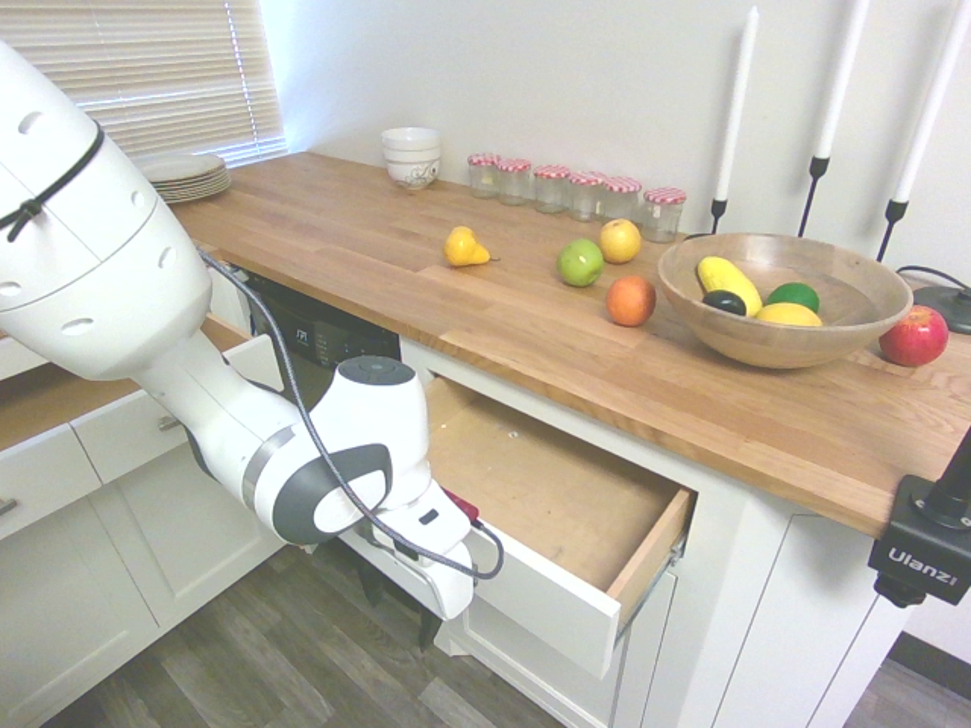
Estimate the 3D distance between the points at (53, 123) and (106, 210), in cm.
4.2
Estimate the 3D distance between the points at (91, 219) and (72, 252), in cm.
1.9
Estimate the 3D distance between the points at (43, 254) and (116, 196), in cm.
4.4
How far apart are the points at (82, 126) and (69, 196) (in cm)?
4.1
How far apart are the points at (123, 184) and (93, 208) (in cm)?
2.5
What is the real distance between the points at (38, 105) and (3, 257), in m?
0.07
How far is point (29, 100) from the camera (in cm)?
26.4
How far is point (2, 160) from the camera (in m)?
0.26
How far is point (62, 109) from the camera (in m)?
0.28
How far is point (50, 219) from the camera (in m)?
0.27
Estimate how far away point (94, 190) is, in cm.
28.5
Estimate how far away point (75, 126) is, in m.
0.28
